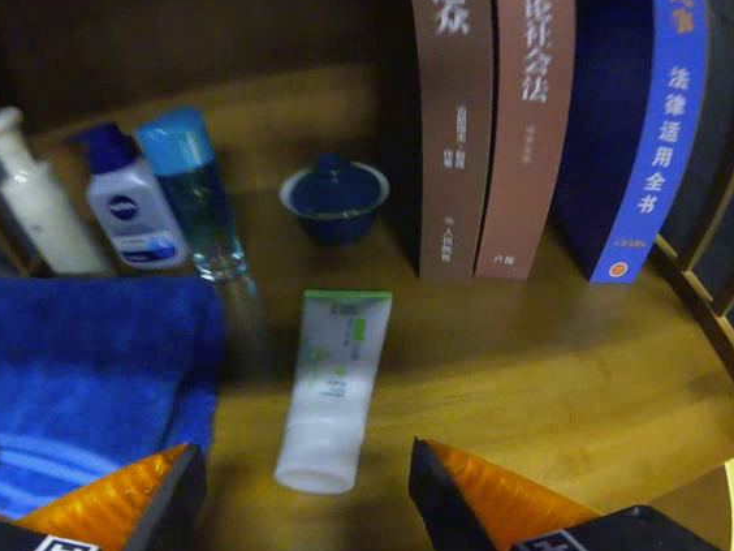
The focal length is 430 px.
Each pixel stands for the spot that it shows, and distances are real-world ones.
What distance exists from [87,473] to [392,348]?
0.181 metres

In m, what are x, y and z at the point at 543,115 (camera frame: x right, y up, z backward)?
(0.094, 0.094, -0.192)

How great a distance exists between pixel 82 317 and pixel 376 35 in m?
0.310

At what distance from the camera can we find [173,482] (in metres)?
0.102

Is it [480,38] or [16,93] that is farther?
[16,93]

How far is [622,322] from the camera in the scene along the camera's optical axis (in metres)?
0.248

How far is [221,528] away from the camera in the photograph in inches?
6.42

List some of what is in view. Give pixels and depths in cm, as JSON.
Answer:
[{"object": "white tube", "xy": [332, 391], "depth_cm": 21.6}, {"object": "bottles", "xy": [129, 202], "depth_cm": 25.6}, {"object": "wooden countertop", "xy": [571, 386], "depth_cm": 21.8}, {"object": "blue towel", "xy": [72, 386], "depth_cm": 15.7}]

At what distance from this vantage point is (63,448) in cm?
13.4

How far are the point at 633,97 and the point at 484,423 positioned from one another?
0.216m

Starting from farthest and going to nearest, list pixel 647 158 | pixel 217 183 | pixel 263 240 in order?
pixel 263 240, pixel 217 183, pixel 647 158

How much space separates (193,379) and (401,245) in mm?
185

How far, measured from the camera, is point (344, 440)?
18.6cm

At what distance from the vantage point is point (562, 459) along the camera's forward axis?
0.185 m

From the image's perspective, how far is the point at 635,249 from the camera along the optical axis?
24.6 centimetres

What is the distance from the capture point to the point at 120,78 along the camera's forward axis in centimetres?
28.3

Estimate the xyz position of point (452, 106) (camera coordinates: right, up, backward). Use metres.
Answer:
(0.044, 0.095, -0.192)

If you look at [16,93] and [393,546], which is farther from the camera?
[16,93]
